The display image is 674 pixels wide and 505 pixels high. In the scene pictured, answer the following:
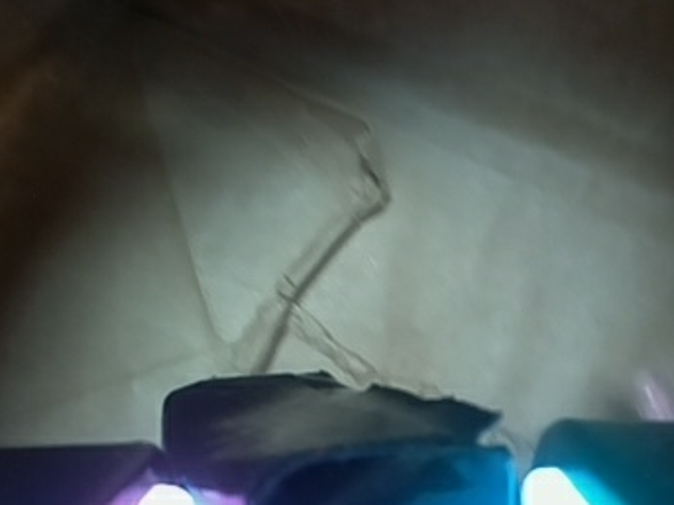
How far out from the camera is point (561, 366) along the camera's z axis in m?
0.162

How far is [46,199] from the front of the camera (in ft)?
0.578

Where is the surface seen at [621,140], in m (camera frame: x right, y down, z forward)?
(0.073, -0.029, 0.165)

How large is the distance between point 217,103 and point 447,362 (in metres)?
0.094

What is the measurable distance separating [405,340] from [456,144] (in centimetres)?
5.4

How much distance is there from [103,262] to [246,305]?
4.1cm

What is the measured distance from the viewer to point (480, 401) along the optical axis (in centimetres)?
16.1

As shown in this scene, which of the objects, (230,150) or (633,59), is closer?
(633,59)

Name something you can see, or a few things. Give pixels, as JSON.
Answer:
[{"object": "black box", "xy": [329, 454]}]

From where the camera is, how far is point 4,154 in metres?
0.176

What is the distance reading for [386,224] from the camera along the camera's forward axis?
0.172 metres

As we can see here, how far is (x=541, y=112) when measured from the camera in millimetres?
169

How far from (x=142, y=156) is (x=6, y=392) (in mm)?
72

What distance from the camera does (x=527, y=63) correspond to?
16.5 cm

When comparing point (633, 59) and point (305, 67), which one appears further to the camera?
point (305, 67)

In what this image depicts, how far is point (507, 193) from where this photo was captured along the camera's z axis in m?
0.171

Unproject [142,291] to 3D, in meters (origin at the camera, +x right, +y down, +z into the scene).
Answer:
(-0.052, 0.010, 0.171)
